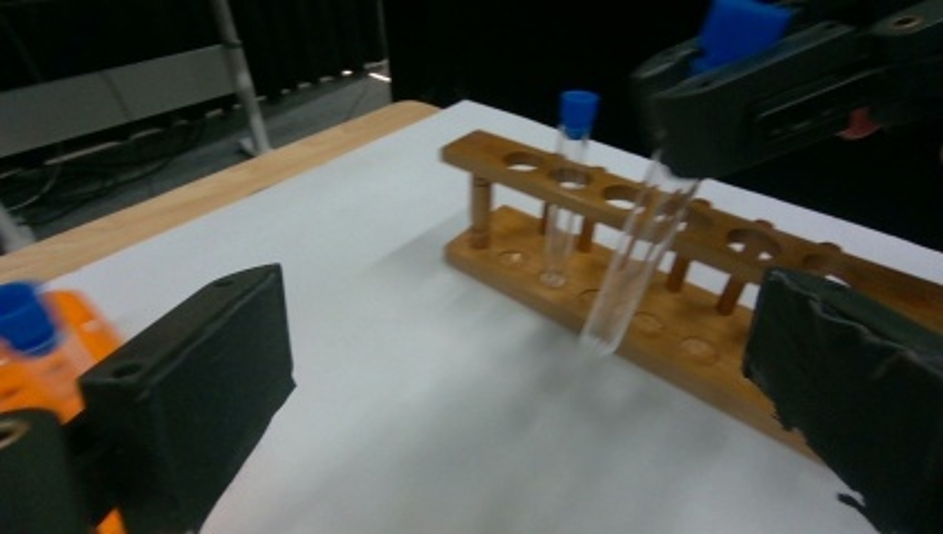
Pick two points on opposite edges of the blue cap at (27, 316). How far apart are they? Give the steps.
Real span ≈ 2.1 cm
Opposite edges: (27, 283), (27, 354)
Apparent span = 354 − 283 = 71 px
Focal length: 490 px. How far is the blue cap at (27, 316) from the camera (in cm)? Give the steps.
Distance = focal length × real span / apparent span = 490 × 2.1 / 71 = 14.5 cm
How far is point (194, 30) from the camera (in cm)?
179.2
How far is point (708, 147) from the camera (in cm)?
11.1
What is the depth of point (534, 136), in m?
0.484
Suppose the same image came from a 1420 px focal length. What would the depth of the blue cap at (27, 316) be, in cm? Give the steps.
Distance = focal length × real span / apparent span = 1420 × 2.1 / 71 = 42.0 cm
